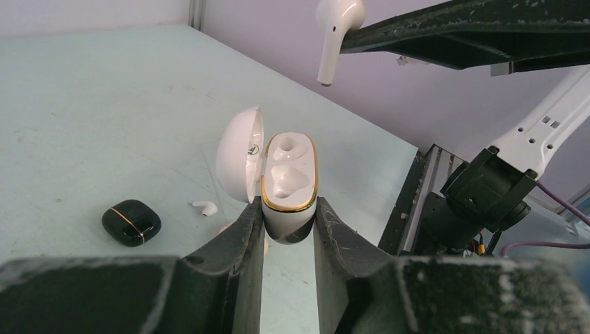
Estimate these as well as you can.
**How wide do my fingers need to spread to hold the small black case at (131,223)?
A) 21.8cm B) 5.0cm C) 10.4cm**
B

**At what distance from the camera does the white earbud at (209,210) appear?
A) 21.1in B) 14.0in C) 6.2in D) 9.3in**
B

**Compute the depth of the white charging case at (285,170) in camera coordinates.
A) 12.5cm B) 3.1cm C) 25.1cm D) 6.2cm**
A

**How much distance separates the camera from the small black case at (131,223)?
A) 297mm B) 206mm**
A

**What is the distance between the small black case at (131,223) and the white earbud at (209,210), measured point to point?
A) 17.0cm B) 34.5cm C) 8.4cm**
C

